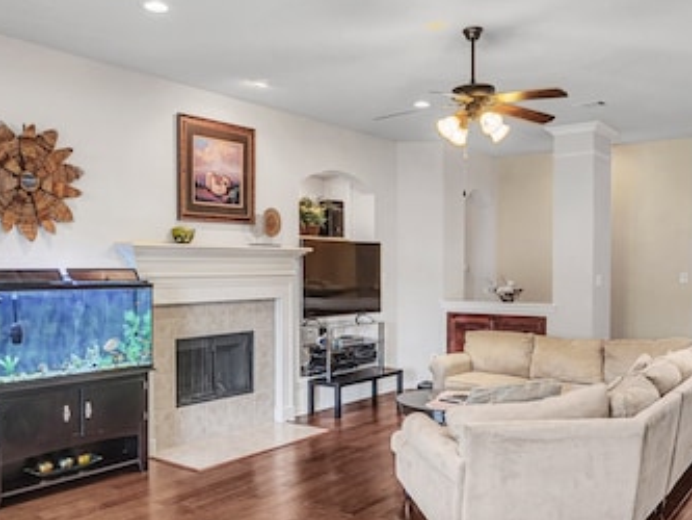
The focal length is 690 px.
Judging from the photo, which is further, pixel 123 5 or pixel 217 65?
pixel 217 65

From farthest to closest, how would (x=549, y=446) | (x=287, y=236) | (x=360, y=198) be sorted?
(x=360, y=198) → (x=287, y=236) → (x=549, y=446)

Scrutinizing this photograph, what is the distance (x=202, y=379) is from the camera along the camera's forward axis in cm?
579

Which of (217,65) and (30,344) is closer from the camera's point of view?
(30,344)

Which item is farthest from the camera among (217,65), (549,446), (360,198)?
(360,198)

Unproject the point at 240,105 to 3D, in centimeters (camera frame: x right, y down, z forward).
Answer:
(-93, -135, 609)

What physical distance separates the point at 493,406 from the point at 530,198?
6.15m

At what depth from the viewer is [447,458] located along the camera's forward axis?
10.7 feet

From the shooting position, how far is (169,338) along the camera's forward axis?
17.8 ft

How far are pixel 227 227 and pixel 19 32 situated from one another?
2.22 metres

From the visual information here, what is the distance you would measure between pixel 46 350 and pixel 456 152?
529cm

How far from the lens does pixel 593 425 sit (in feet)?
10.6

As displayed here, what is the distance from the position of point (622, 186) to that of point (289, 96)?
14.9ft

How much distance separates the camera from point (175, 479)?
4621mm

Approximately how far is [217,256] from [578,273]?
378 cm

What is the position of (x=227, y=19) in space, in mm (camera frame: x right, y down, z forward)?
(-704, -1421, 4155)

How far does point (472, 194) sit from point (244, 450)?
5.14 metres

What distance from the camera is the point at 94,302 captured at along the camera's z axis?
4511mm

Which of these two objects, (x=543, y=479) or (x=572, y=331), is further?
(x=572, y=331)

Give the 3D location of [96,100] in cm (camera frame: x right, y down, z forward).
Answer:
(-179, -114, 499)

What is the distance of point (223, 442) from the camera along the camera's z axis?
5.58m

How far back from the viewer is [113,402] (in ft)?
15.0

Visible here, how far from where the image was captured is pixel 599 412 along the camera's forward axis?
346 cm
